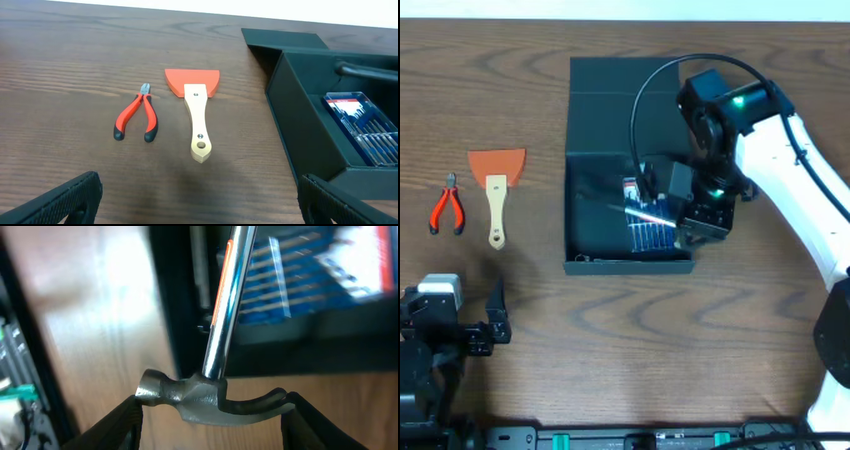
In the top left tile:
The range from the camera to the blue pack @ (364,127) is 11 inches.
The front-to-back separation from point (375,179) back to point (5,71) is 6 inches.
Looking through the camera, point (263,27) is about 20 inches away.
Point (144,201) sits 8 inches from the camera.
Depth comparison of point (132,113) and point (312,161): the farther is point (132,113).
